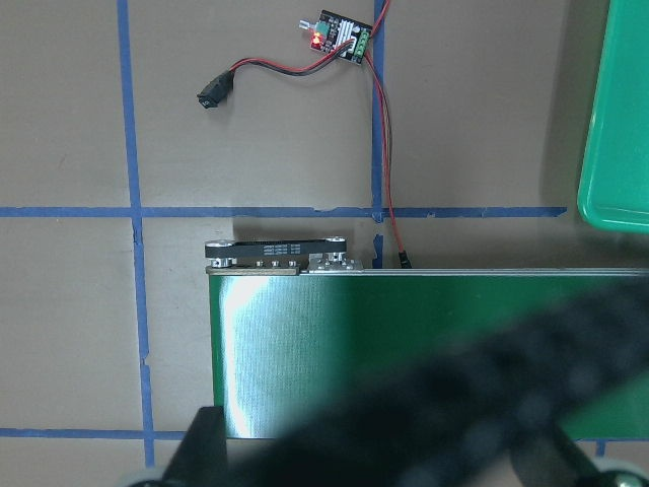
Looking through the camera, the surface at x=280, y=330 is about 40.6 cm away.
The surface at x=397, y=233 is at a depth of 46.3 cm.
Measured from the camera, the surface at x=427, y=112 is 44.8 cm away.
Between the surface at x=427, y=112 and the surface at x=34, y=59, the distance is 37.7 cm.
